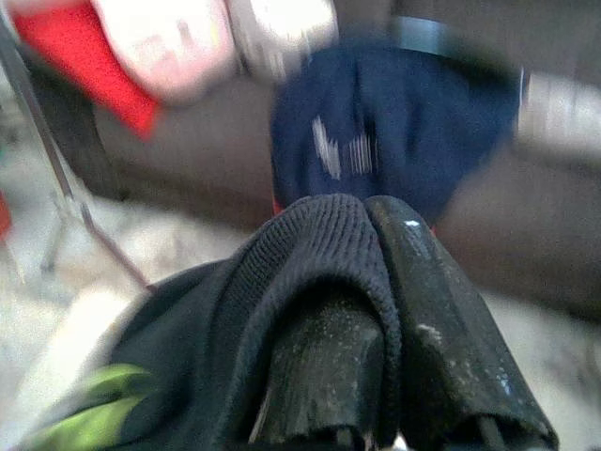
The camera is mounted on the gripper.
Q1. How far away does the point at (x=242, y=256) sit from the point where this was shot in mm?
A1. 90 millimetres

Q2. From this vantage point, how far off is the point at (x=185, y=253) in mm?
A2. 1174 millimetres

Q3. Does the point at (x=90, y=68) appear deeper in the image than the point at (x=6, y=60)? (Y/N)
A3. Y

